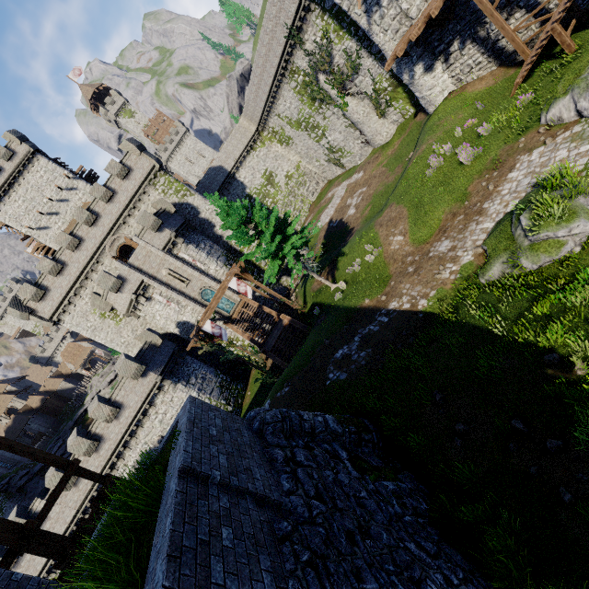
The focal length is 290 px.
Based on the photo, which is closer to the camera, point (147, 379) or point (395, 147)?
point (147, 379)

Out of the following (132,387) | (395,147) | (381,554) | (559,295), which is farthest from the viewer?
(395,147)

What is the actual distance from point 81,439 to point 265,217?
2318 cm

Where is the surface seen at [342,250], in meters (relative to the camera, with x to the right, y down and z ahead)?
(4.10, -3.71, 24.98)

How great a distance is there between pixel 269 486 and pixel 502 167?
668 inches

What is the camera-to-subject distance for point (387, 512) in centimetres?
642

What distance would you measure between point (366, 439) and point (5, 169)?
51.6 meters

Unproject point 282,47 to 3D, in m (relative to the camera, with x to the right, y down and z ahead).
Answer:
(-1.22, -24.23, 28.88)

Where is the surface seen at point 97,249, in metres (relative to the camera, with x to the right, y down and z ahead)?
(-20.73, -4.69, 30.92)

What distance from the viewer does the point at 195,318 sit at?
31.1 metres

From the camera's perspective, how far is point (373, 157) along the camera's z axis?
107 ft

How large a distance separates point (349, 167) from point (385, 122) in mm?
10633

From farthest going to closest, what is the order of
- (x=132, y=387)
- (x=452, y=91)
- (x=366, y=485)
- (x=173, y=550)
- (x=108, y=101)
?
(x=108, y=101), (x=132, y=387), (x=452, y=91), (x=366, y=485), (x=173, y=550)

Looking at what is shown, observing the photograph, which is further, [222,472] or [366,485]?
[366,485]

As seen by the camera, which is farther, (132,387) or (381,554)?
(132,387)

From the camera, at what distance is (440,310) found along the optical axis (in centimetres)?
1266

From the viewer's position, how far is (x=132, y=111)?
72.8m

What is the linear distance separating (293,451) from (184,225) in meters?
29.4

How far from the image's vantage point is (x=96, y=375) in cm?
5953

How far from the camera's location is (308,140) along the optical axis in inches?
1598

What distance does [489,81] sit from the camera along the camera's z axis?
1900cm

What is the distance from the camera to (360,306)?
17.4 metres

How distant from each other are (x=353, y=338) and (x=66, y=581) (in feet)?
43.7
